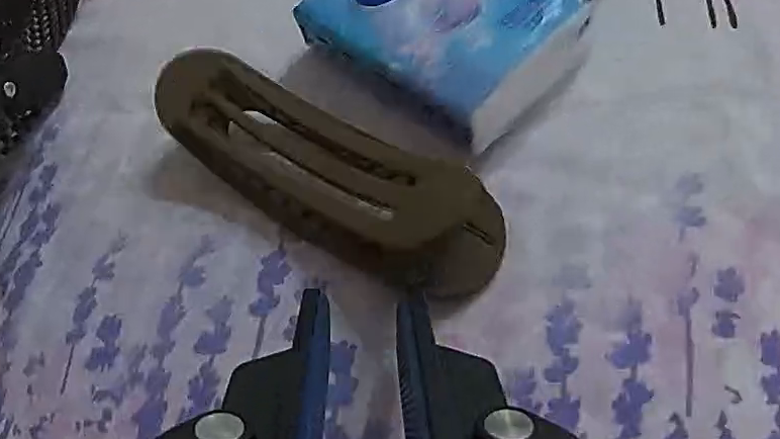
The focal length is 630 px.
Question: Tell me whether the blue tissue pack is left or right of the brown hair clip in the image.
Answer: Right.

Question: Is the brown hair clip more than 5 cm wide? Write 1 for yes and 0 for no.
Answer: 0

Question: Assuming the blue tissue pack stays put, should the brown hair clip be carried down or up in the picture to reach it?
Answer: Up.

